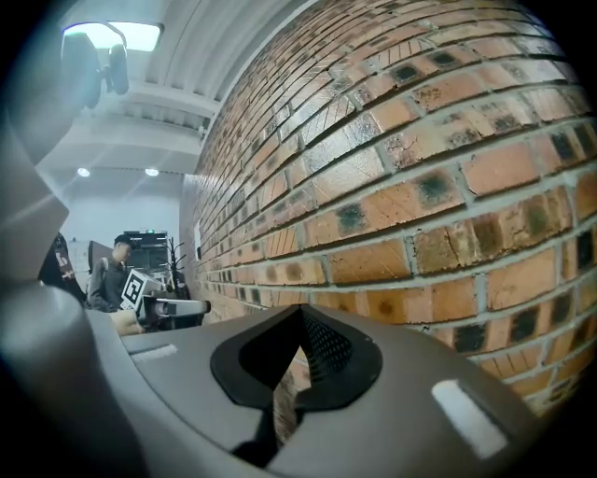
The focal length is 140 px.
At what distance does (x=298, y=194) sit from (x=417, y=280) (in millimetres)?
227

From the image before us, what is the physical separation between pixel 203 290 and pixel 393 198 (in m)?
1.308

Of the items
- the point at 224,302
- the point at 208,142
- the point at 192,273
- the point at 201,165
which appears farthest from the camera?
the point at 192,273

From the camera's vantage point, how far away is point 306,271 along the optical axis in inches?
9.68

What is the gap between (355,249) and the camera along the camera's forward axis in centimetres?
18.5

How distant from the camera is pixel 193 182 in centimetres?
143.8

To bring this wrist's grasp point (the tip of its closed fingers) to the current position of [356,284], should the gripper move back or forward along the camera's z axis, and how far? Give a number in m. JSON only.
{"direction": "forward", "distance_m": 0.077}

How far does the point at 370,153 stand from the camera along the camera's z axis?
16.3 cm

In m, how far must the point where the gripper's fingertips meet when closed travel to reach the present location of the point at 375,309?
0.132

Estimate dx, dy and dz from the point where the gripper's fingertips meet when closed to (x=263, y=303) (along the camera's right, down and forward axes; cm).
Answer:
(-8.8, 12.5, 24.3)

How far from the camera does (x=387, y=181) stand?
0.500 feet

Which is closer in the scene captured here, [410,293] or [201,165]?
[410,293]

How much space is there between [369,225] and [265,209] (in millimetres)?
241

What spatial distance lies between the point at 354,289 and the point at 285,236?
16.1cm

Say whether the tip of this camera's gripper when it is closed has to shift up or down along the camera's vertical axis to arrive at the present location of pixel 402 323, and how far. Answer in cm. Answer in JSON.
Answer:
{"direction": "down", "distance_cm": 5.7}

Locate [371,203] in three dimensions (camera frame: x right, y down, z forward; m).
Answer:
(0.095, -0.045, 0.168)

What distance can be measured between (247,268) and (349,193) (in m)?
0.347

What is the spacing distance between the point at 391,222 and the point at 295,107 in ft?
1.063

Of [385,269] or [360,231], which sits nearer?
[385,269]

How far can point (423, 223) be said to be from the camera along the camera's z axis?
5.03 inches

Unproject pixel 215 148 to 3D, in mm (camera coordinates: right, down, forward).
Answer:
(-525, -558, 724)

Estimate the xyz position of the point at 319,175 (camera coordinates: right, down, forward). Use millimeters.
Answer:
(34, -104, 222)

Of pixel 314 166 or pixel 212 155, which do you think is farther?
pixel 212 155

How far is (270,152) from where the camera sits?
0.315 m

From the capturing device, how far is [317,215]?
0.744 feet

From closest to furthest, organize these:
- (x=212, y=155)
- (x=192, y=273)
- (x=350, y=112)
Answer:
(x=350, y=112) → (x=212, y=155) → (x=192, y=273)

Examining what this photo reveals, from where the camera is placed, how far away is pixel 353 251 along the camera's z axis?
18.7 centimetres
